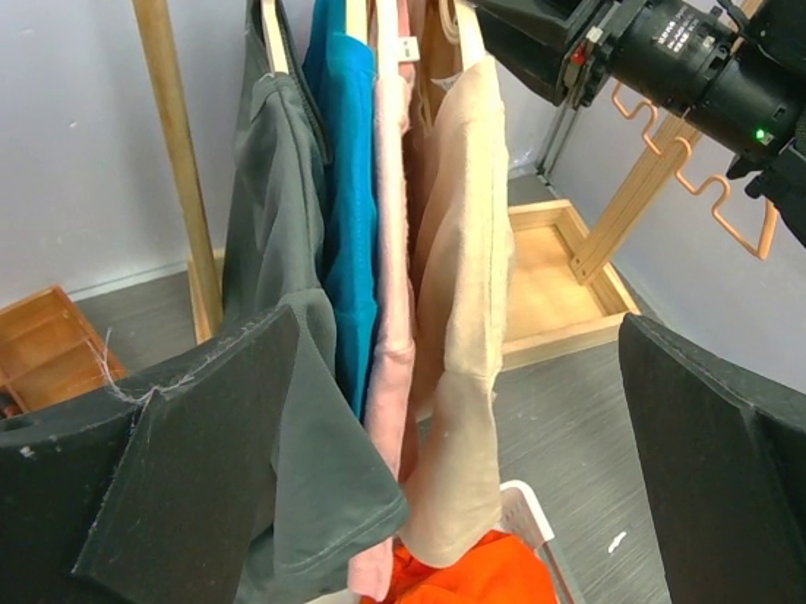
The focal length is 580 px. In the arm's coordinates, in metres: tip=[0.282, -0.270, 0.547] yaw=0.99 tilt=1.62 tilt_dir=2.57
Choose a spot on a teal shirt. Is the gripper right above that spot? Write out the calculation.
Teal shirt: at (340, 62)
Going straight down, the gripper lands at: (366, 575)
Offset right in the picture ≈ -0.057 m
Offset up in the picture ≈ 0.196 m
Picture right, in the arm's axes = (cos(yaw), sin(yaw)) = (cos(0.99), sin(0.99)) = (0.549, 0.836)
Picture up, in the arm's axes = (-sin(yaw), cos(yaw)) = (-0.836, 0.549)
Move = offset right · picture right + offset up · picture up = -0.057 · (0.549, 0.836) + 0.196 · (-0.836, 0.549) = (-0.195, 0.060) m
Goal = tip + move = (0.282, -0.270) + (-0.195, 0.060) = (0.087, -0.210) m
Length of the move = √((-0.195)² + 0.060²) = 0.204 m
Lined up (within 0.02 m)? 0.204 ≥ 0.02, so no
